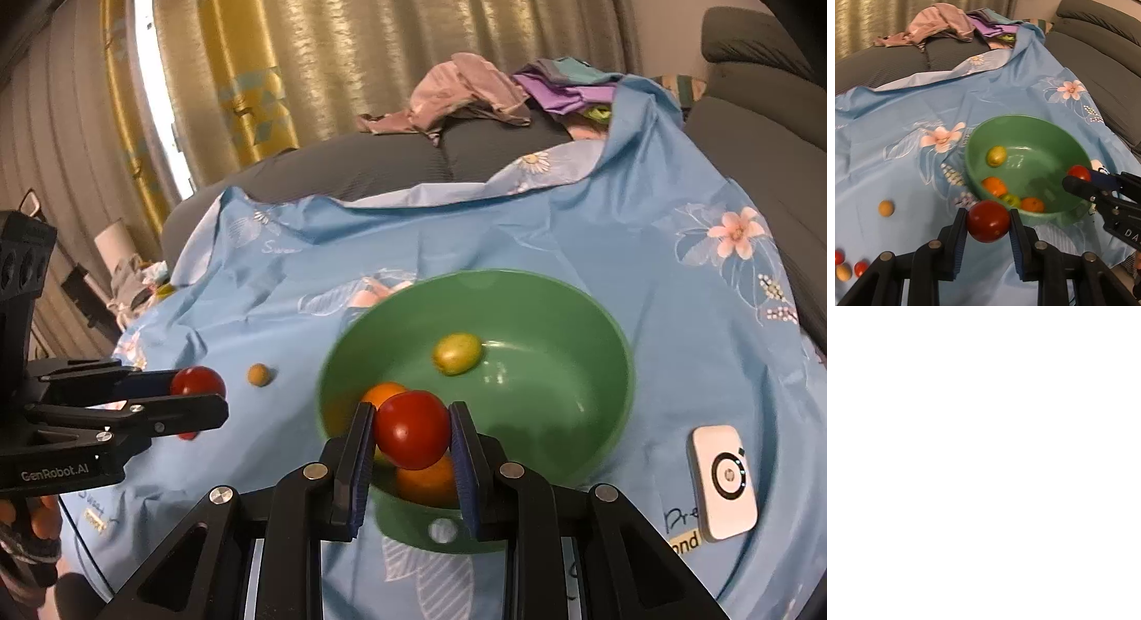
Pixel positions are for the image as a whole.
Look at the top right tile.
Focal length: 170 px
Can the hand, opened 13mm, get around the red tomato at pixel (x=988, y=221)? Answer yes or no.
No

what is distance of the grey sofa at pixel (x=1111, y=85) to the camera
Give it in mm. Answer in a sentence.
The distance between the lens and the grey sofa at pixel (x=1111, y=85) is 507mm.

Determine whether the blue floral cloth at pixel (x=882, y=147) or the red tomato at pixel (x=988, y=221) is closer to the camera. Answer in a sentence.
Weighing the blue floral cloth at pixel (x=882, y=147) against the red tomato at pixel (x=988, y=221) for camera distance, the nearer is the red tomato.

